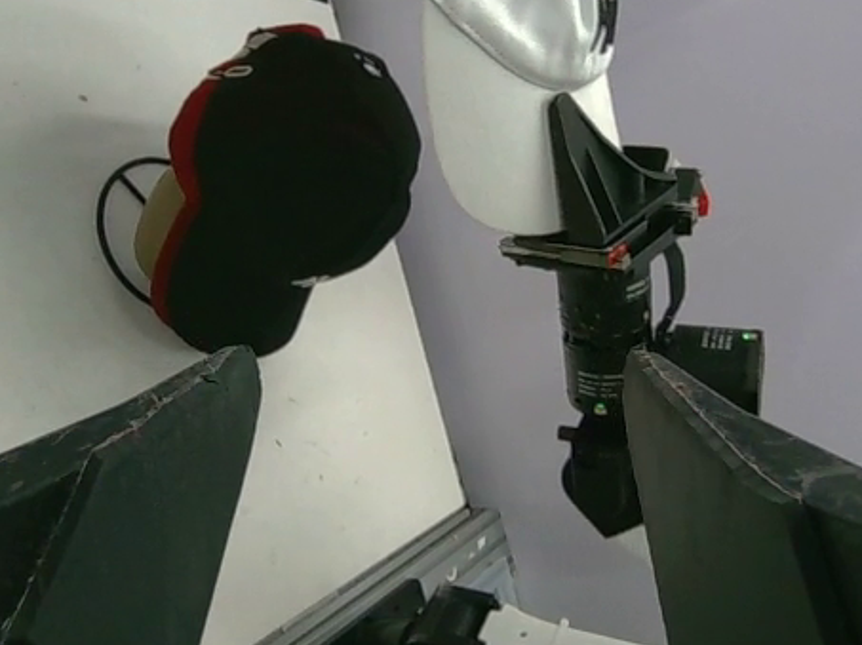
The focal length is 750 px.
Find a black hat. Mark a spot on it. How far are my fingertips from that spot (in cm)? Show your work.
Where the fingertips would meet: at (438, 367), depth: about 14.9 cm
Black hat: at (295, 141), depth: about 51.8 cm
Ahead = object depth - fingertip depth = 51.8 - 14.9 = 36.9 cm
Right of the fingertips: about -11.2 cm
Down from the fingertips: about -11.5 cm
Distance = sqrt(ahead^2 + right^2 + down^2) = sqrt(36.9^2 + (-11.2)^2 + (-11.5)^2) = 40.2 cm
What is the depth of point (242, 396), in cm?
13.9
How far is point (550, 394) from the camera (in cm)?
92.7
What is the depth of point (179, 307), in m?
0.579
